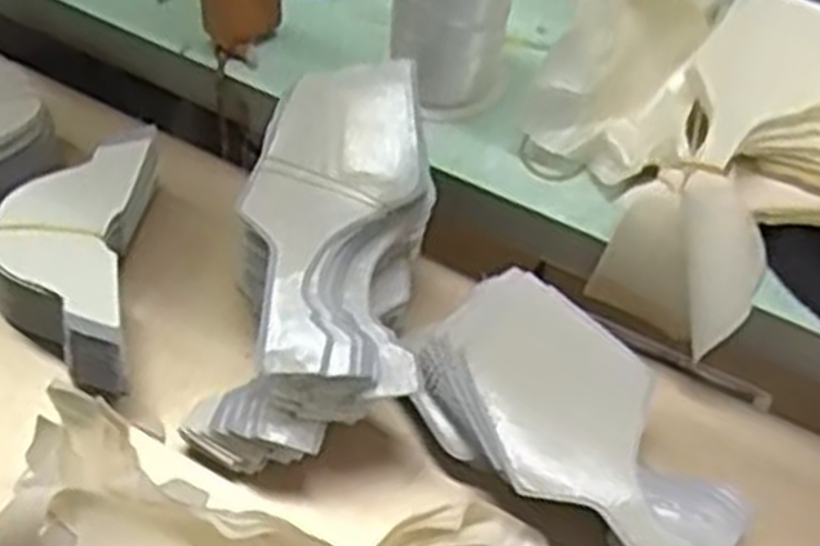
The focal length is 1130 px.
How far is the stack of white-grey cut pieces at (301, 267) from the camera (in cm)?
58.8
